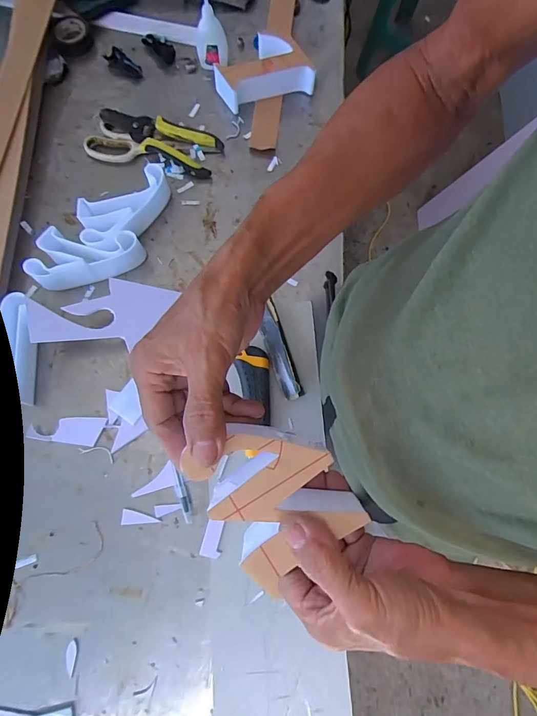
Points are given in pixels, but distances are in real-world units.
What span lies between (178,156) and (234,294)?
1.339ft

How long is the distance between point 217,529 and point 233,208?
413mm

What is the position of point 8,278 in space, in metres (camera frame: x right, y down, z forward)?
(-0.342, -0.104, 0.533)

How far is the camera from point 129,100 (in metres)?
0.60

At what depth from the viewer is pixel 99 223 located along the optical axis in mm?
512

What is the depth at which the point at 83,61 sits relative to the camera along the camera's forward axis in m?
0.62

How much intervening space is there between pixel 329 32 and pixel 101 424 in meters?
0.68

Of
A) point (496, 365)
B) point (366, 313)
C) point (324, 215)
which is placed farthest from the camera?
point (366, 313)

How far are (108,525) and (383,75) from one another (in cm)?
50.1

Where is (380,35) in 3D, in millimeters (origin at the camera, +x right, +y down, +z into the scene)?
(454, -1305, 1632)

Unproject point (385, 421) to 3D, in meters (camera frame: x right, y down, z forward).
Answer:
(0.084, 0.046, 0.293)

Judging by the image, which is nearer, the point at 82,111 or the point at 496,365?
the point at 496,365

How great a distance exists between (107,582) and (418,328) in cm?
41.9

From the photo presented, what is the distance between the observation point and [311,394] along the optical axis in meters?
0.48

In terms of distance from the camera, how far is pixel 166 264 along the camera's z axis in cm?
53.9

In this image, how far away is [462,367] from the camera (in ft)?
0.81

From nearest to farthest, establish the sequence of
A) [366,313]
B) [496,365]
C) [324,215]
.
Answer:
[496,365] < [324,215] < [366,313]

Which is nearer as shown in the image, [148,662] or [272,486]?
[272,486]

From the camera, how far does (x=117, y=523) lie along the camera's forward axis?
454 millimetres

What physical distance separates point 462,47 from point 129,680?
2.029 ft

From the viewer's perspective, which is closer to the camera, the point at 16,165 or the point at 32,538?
the point at 32,538

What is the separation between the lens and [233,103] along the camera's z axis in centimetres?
57.4

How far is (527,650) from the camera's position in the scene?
227mm
